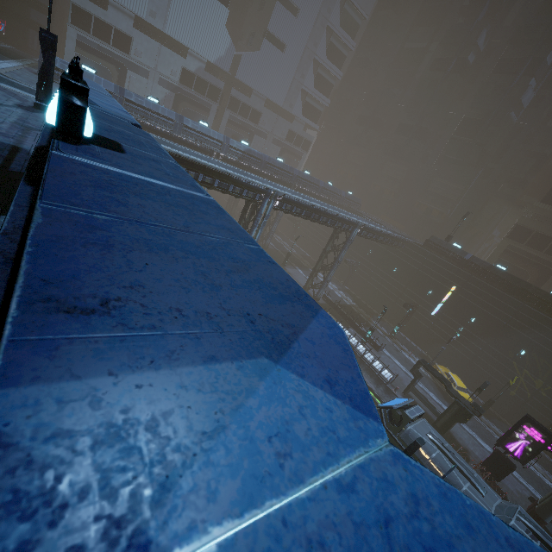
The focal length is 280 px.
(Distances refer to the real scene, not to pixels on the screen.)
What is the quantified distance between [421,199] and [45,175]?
62.5m

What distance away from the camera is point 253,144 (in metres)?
62.9

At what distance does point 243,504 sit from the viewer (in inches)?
20.6

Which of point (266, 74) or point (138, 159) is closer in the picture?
point (138, 159)

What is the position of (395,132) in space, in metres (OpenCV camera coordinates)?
(25.08, -30.15, 57.94)

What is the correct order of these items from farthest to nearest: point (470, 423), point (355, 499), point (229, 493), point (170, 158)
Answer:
point (470, 423)
point (170, 158)
point (355, 499)
point (229, 493)

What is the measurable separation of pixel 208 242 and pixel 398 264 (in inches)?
1795

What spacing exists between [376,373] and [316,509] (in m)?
31.1

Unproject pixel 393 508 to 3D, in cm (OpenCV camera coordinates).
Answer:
(28, 54, 65)

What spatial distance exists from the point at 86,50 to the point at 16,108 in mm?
45770

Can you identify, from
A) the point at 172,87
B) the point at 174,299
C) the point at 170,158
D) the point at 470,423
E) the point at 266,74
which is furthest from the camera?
the point at 266,74

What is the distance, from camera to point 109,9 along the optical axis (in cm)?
4088

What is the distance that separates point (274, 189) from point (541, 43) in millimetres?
50719

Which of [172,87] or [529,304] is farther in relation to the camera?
[172,87]

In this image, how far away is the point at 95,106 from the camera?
489 cm

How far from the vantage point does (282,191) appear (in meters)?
25.6

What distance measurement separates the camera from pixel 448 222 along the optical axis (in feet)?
169

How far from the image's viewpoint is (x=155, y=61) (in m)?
46.6

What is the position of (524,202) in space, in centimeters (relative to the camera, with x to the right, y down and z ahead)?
(4125, -1222, 4575)

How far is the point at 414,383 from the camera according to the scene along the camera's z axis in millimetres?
26656

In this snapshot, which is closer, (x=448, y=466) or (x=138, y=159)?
(x=138, y=159)

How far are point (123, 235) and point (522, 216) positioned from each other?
58514 millimetres

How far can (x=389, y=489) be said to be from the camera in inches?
26.9
